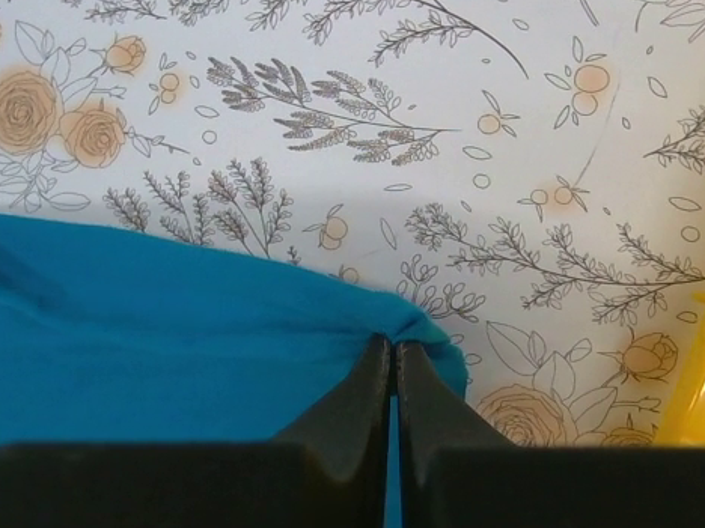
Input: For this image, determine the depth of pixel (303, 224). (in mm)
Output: Looks like 244mm.
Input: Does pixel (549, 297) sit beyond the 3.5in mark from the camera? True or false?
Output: True
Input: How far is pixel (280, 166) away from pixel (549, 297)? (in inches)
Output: Around 4.7in.
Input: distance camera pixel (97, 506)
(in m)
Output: It's roughly 0.033m from the lens.
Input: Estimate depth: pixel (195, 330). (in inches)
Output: Around 9.3in.
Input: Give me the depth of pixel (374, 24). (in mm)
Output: Roughly 243mm.
